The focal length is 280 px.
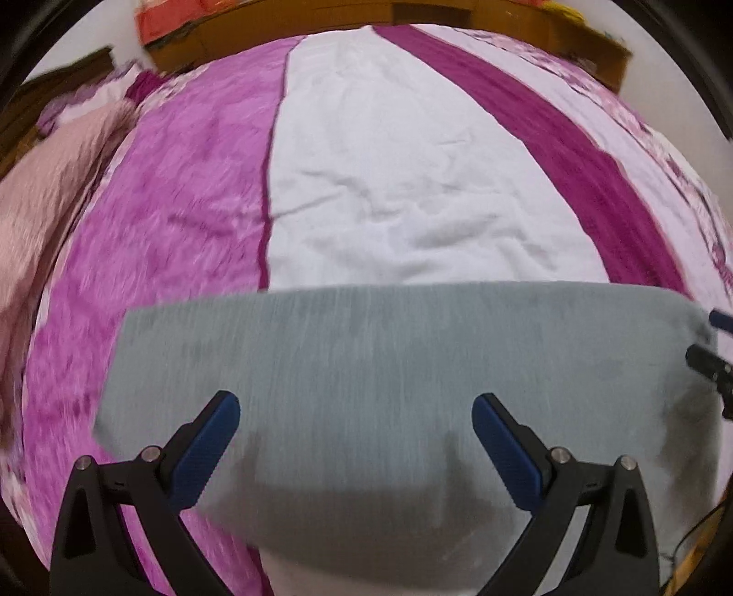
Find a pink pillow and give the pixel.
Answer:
[50, 201]

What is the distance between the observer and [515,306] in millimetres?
167

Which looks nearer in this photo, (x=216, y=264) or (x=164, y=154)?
(x=216, y=264)

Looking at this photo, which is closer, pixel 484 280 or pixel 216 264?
pixel 484 280

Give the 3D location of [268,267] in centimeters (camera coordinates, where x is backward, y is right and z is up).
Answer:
(-20.7, -6.6, 3.5)

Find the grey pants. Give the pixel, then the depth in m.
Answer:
(390,358), 0.165 m

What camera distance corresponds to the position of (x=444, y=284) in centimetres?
18.0

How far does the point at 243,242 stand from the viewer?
22.2 centimetres

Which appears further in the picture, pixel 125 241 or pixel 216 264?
pixel 125 241

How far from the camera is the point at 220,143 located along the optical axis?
0.30 meters

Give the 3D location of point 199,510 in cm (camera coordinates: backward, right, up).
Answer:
(-12.7, -10.0, -12.7)

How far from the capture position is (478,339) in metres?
0.16

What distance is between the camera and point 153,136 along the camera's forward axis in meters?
0.37

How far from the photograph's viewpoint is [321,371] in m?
0.17

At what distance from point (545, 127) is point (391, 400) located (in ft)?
1.33

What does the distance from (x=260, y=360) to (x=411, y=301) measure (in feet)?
0.34

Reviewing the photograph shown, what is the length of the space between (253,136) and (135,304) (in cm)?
24.7

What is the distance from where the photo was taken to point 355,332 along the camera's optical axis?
0.17 meters

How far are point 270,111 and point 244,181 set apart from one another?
17.0 centimetres
